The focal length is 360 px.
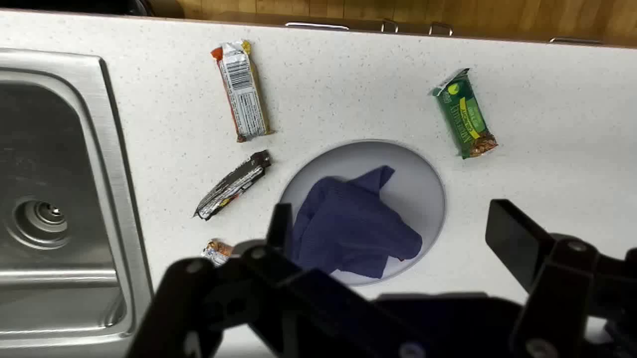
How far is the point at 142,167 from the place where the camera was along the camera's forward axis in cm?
49.4

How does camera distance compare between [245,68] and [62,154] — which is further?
[62,154]

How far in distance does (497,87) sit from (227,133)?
1.222 ft

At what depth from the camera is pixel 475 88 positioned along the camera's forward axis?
19.46 inches

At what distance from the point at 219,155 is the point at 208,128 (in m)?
0.040

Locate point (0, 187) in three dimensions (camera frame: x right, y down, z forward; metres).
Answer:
(-0.546, 0.021, 0.618)

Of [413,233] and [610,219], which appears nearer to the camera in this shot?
[413,233]

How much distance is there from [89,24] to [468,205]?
22.43 inches

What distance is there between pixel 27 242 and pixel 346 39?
683 millimetres

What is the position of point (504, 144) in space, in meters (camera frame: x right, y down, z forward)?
(0.271, -0.044, 0.539)

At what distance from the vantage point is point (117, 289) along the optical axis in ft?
2.227

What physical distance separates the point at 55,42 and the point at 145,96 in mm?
106

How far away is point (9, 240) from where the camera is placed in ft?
2.182

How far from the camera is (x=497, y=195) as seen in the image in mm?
581

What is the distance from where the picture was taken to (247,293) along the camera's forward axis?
0.353 feet

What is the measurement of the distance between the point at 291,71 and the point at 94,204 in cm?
45.6

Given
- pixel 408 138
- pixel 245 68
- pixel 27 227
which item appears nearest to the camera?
pixel 245 68

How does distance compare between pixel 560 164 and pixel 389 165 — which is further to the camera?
pixel 560 164

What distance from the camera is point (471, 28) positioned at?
4.385 feet

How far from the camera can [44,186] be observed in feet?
2.054

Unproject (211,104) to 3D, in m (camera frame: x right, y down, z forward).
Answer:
(-0.142, -0.090, 0.465)

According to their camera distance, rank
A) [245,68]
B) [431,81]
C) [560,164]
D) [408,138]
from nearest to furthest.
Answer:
1. [245,68]
2. [431,81]
3. [408,138]
4. [560,164]

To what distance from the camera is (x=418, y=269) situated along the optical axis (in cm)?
63.4
